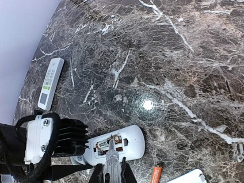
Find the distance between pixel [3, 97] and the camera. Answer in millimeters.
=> 490 millimeters
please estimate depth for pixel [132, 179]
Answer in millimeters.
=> 72 millimeters
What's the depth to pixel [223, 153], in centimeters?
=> 13.5 centimeters
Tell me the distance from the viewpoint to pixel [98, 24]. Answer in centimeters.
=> 32.6 centimeters
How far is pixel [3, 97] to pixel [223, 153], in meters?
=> 0.701 meters
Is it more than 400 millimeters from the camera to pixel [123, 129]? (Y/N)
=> N
